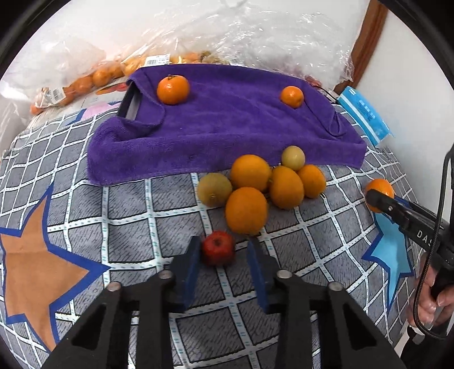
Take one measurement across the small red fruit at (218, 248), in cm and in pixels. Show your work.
Actual size ≈ 2.5 cm
Opposite edges: (218, 230), (218, 266)
Size in pixels = 266 − 230 = 36 px
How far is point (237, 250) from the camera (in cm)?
12.6
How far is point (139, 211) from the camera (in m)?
0.126
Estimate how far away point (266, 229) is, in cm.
13.9
